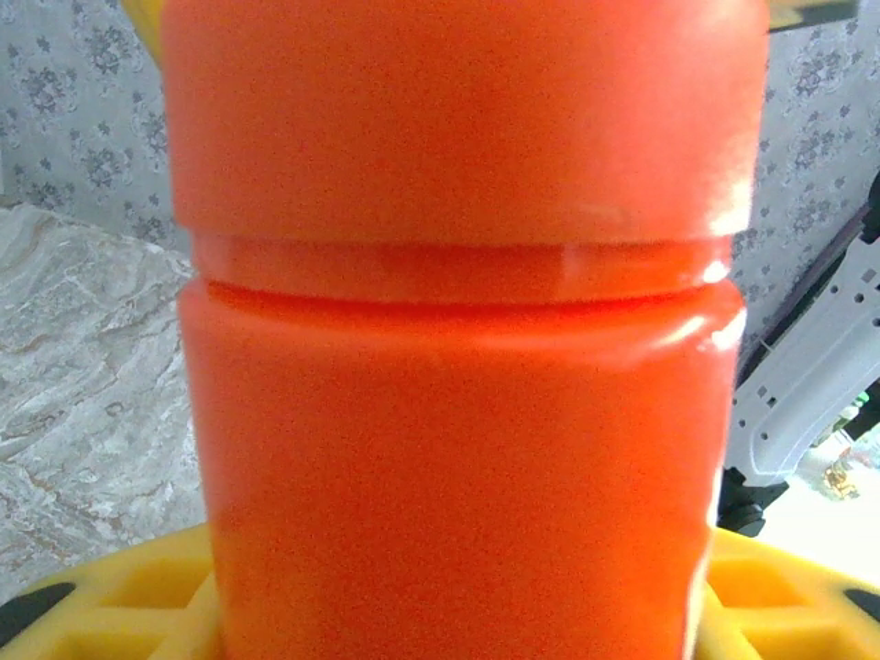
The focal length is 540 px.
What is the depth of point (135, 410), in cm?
42.1
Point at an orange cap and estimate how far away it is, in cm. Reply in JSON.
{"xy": [442, 123], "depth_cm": 4.1}
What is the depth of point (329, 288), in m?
0.05
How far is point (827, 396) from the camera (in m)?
0.37
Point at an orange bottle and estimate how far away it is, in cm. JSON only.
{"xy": [462, 212], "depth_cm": 4.3}
